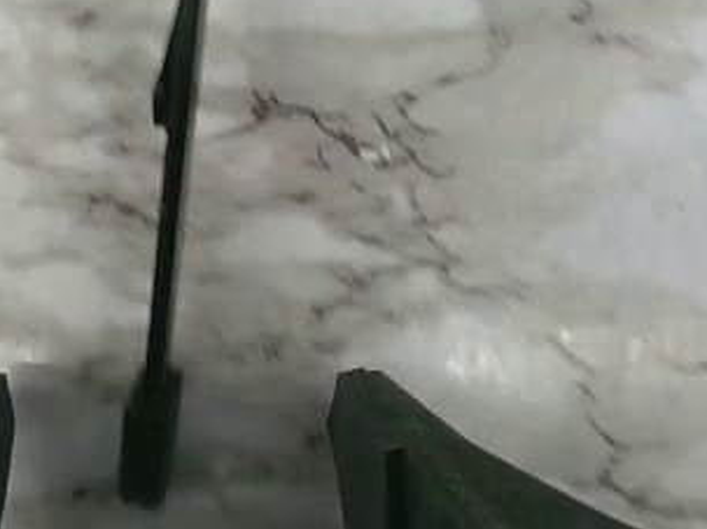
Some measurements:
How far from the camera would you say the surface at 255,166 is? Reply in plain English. About 6.3 inches from the camera.
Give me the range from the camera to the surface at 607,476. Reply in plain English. The surface at 607,476 sits about 6.5 inches away.
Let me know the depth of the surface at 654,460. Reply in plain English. It's 6.5 inches away.
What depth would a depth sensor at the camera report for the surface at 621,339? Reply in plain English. It's roughly 6.5 inches from the lens.
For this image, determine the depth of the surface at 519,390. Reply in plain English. The depth is 6.4 inches.
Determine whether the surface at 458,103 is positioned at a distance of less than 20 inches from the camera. yes
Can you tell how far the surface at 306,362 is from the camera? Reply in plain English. Depth: 6.3 inches.
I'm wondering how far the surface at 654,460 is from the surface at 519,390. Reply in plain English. About 1.0 inches apart.
